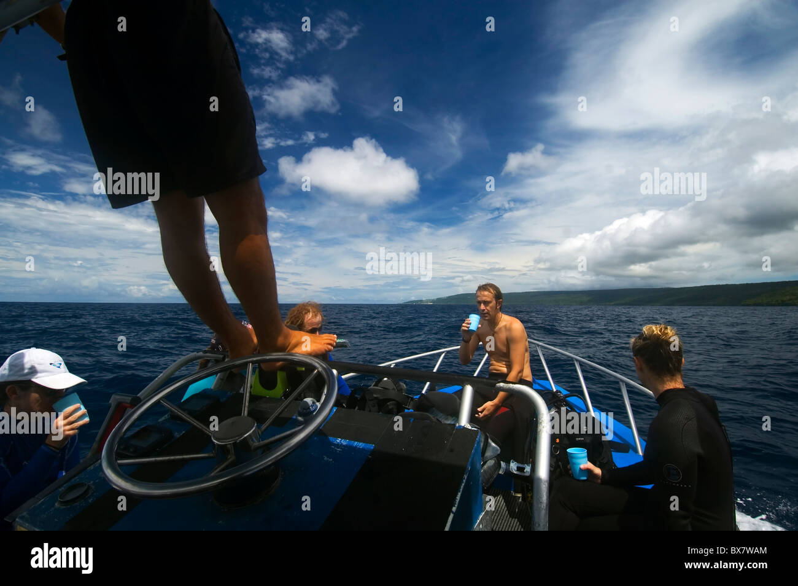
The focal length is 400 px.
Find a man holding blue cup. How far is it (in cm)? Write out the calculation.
Pixel: (664, 460)
Opposite edges: (624, 527), (680, 339)
Size in the image = √((680 - 624)² + (527 - 339)²) = 196 px
Actual size ≈ 85.0 cm
Distance from the camera = focal length × actual size / size in the image = 400 × 85.0 / 196 = 173.5 cm
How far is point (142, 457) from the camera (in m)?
1.25
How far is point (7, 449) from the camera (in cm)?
172.7
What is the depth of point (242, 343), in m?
1.44
